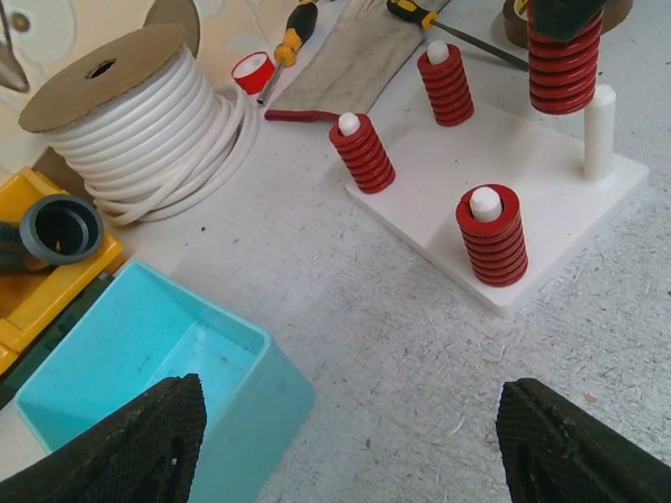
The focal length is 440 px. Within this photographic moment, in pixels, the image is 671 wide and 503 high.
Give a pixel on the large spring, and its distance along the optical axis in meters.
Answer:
(564, 54), 0.166 meters

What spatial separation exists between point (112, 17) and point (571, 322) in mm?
544

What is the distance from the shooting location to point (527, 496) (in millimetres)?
80

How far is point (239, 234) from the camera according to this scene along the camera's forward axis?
38.1cm

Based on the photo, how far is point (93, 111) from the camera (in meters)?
0.362

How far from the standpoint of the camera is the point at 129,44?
1.423ft

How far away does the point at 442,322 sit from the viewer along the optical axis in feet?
0.834

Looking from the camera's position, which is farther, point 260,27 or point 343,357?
point 260,27

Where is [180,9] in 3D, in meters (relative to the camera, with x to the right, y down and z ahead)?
(-0.188, -0.293, 0.532)

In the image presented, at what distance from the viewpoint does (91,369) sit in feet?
0.949

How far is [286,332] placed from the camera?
0.298 metres

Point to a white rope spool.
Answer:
(143, 120)

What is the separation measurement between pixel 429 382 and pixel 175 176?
299mm

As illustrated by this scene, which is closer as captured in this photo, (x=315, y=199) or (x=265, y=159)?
(x=315, y=199)

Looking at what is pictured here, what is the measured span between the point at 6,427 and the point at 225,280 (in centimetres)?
21.4

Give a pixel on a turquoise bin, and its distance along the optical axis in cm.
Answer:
(153, 358), 31.8 cm

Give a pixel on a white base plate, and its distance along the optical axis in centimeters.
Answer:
(543, 191), 26.0 centimeters

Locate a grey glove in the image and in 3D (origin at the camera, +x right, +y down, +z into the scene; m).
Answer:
(356, 54), at (0.022, -0.201, 0.444)

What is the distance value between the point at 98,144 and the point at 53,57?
0.165 meters

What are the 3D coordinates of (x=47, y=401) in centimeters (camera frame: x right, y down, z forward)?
(-17.1, 8.9, 26.5)

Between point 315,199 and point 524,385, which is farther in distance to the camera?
point 315,199

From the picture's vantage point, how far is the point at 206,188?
427 millimetres
